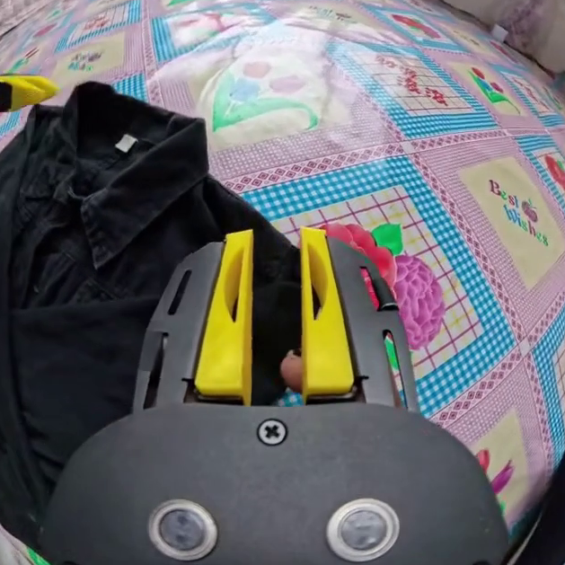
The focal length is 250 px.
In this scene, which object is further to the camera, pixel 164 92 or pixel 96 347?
pixel 164 92

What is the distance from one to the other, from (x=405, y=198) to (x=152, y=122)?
13.50 inches

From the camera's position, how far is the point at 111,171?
0.801 ft

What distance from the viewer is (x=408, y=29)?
17.47 inches

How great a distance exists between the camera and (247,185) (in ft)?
0.854

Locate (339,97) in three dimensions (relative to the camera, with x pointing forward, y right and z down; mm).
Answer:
(315, 89, -278)

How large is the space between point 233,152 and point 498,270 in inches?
14.91

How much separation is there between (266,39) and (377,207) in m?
0.415

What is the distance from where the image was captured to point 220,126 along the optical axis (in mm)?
278

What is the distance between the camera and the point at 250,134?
10.98 inches

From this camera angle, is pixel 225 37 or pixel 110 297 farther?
pixel 225 37

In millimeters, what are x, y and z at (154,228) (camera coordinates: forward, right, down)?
(229, -127, -50)

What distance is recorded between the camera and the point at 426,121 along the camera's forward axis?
0.326 metres

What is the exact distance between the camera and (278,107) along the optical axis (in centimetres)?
29.6

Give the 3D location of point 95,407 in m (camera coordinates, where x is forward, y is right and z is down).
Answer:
(0.174, -0.159, 0.116)

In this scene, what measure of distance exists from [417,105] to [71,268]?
55.7 centimetres

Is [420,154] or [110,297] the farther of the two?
[420,154]

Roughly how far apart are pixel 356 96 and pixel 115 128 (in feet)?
1.204

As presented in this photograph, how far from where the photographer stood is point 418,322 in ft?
0.796

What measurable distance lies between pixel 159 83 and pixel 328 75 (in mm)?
283

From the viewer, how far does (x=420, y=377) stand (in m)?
0.227
